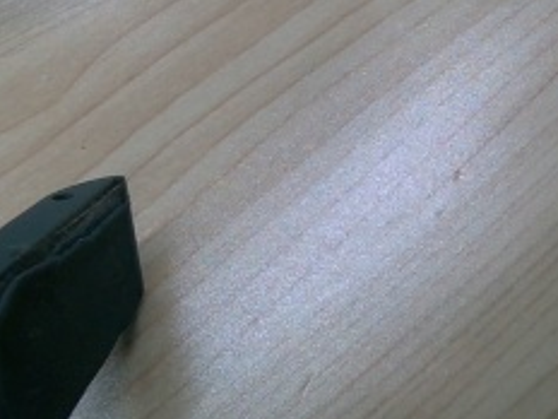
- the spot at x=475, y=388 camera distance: 3.4 in
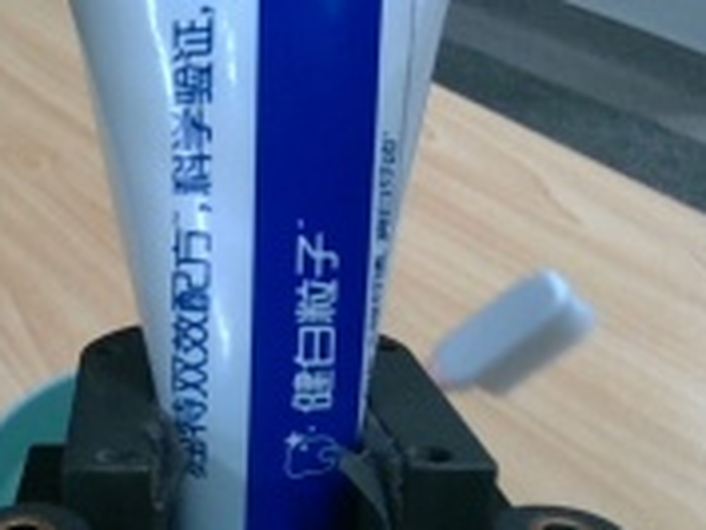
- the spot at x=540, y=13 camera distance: 68.1 in
